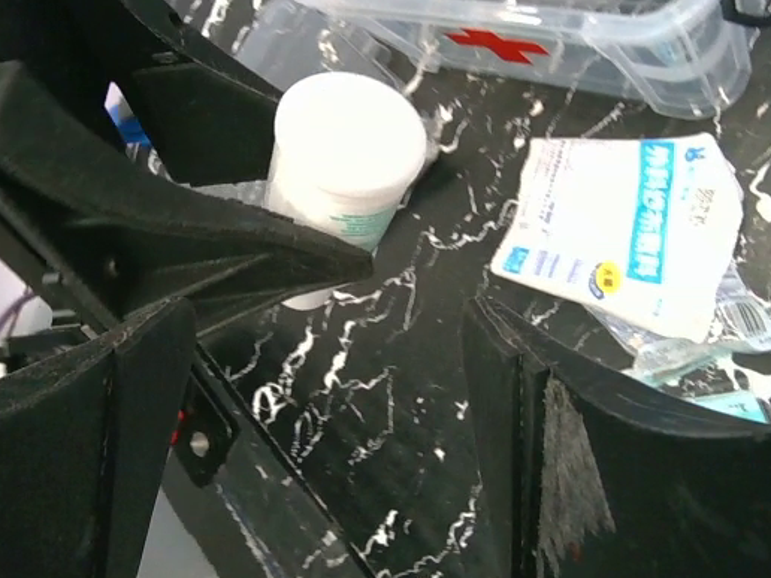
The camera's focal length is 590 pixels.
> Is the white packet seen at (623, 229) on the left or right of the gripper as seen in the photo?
right
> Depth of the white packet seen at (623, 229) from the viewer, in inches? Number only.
11.2
